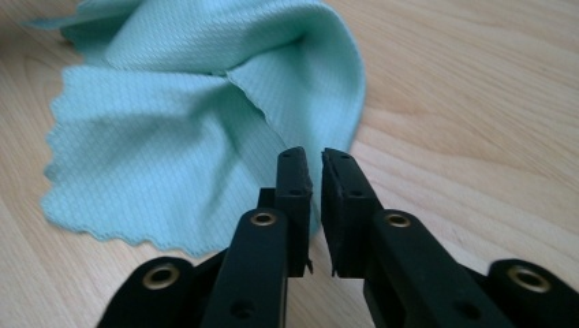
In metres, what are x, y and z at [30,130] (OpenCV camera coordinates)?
(-0.135, -0.017, 0.154)

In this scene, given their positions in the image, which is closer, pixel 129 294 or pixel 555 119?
pixel 129 294

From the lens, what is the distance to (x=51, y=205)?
0.433ft

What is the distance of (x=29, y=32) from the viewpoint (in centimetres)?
19.7

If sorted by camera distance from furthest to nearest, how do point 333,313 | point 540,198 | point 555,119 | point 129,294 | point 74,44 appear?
point 74,44 > point 555,119 > point 540,198 > point 333,313 > point 129,294

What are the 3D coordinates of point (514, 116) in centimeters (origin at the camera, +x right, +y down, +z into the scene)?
(11.7, -2.4, 15.3)

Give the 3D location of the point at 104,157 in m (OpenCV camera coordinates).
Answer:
(-0.083, -0.003, 0.133)

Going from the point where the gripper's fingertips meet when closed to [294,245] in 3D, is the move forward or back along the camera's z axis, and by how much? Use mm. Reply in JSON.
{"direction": "back", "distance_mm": 36}

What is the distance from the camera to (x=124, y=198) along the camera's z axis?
0.131 meters

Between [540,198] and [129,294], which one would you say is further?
[540,198]

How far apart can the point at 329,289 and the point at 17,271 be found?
0.406ft

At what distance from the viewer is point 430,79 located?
6.59 inches

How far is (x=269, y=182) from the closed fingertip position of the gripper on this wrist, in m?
0.017

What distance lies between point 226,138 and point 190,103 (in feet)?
0.072

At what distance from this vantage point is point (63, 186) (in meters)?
0.135

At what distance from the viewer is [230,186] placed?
117mm

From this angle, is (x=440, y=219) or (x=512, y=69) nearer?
(x=440, y=219)

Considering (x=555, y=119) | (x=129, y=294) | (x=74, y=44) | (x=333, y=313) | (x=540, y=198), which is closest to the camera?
(x=129, y=294)

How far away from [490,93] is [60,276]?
0.728 feet

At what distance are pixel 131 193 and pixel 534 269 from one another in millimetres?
140

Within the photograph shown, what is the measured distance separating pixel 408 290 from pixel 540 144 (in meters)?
0.140

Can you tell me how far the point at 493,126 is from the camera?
150 mm

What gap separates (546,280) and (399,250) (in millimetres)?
27

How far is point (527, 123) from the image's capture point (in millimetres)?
150

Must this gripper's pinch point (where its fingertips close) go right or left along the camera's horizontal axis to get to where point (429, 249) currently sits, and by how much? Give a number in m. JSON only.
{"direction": "right", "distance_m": 0.020}

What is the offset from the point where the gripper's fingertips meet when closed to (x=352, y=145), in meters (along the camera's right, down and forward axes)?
(0.022, -0.015, 0.030)

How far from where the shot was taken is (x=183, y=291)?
5.4cm
